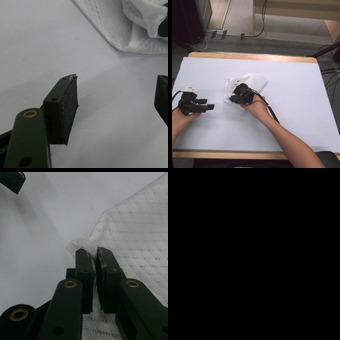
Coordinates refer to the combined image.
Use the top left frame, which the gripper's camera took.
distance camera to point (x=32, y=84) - 13.4 cm.
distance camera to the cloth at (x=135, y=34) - 16.6 cm.
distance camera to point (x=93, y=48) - 16.1 cm.
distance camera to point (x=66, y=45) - 15.6 cm.
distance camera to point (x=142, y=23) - 15.2 cm.
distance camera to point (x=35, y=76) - 13.8 cm.
